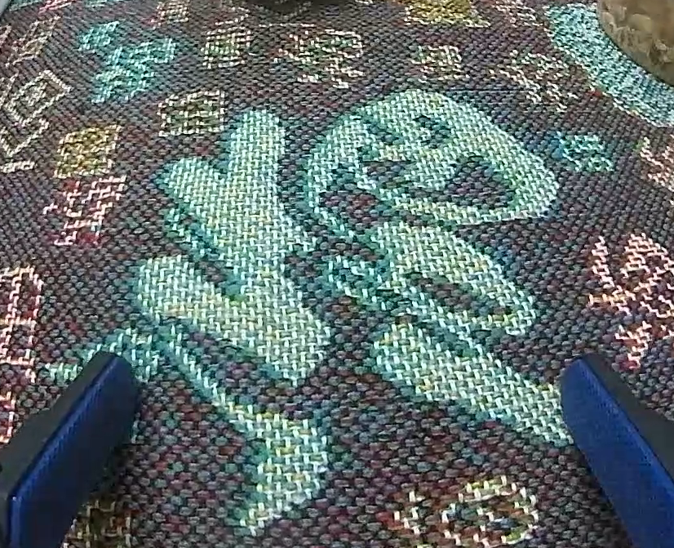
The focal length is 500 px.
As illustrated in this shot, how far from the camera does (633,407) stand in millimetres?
85

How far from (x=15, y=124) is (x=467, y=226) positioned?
171mm

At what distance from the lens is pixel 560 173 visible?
14.9 centimetres

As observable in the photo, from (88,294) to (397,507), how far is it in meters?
0.097

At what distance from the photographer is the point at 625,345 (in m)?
0.120

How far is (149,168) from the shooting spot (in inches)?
5.95

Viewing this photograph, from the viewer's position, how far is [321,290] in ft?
0.424

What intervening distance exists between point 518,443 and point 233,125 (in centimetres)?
12.9

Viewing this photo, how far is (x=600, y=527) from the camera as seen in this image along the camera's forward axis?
9.7cm

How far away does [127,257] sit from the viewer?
0.439 ft

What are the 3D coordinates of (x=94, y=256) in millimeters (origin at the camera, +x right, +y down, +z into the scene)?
(-70, -3, 134)

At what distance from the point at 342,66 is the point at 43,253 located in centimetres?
12.3

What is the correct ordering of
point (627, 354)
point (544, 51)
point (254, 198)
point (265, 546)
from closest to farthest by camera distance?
point (265, 546), point (627, 354), point (254, 198), point (544, 51)

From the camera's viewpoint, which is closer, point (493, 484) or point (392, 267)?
point (493, 484)

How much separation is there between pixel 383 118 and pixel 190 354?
0.315 feet

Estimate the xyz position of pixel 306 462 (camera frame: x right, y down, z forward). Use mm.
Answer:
(-7, 43, 108)

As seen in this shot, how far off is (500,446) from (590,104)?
13.1cm

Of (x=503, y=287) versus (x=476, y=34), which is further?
(x=476, y=34)

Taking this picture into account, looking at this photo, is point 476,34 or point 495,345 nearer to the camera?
point 495,345

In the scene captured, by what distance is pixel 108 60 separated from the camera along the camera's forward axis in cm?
18.0

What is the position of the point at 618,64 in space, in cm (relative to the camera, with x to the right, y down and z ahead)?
(12.2, -8.7, 17.8)

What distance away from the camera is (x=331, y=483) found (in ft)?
0.347

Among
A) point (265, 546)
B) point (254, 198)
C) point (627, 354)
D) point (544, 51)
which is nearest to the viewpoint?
point (265, 546)
